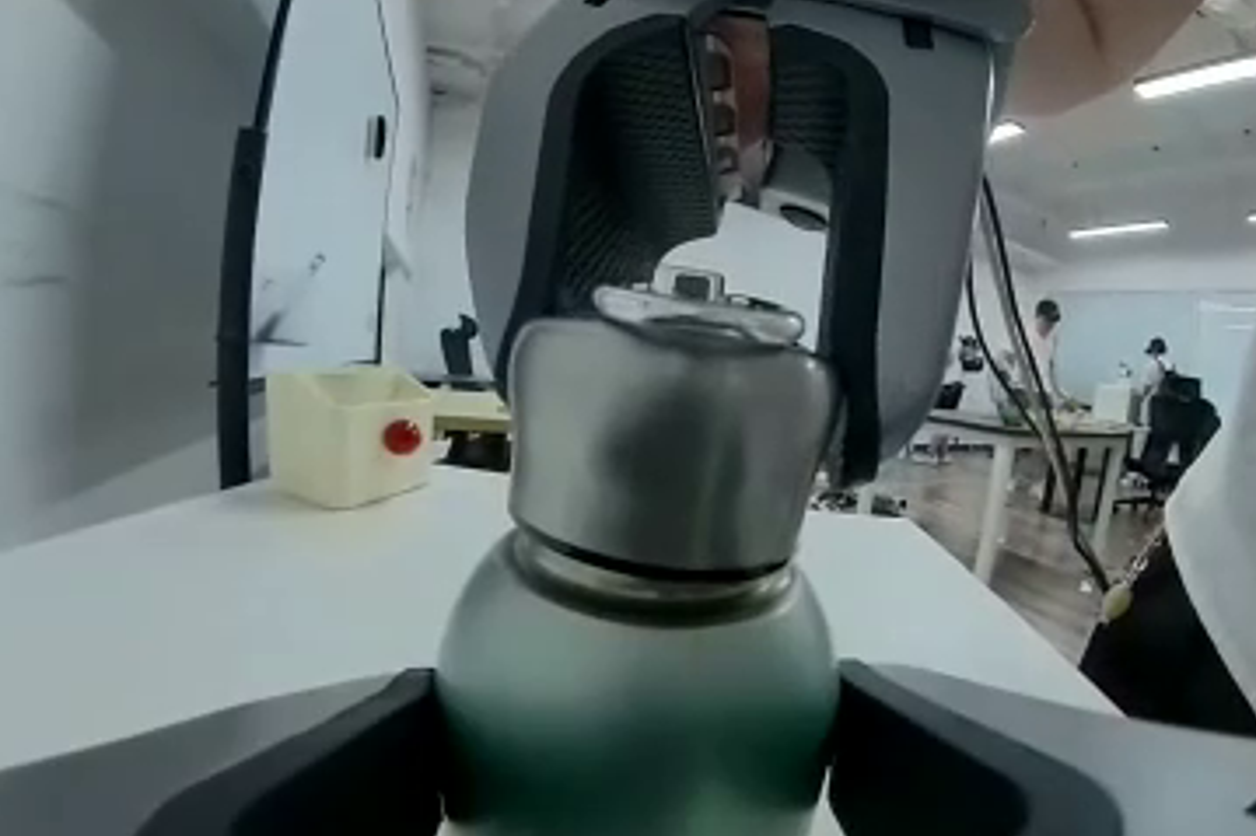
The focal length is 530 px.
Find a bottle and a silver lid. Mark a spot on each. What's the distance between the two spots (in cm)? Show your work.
Bottle: at (634, 673), depth: about 7.4 cm
Silver lid: at (673, 431), depth: about 7.2 cm
Gap in the image plane: about 3.7 cm
Depth gap = 7.4 - 7.2 = 0.2 cm
Distance = sqrt(gap in the image plane^2 + depth gap^2) = sqrt(3.7^2 + 0.2^2) = 3.7 cm
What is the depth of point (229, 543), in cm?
28.8
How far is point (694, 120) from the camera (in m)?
0.13
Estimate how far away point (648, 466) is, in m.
0.07
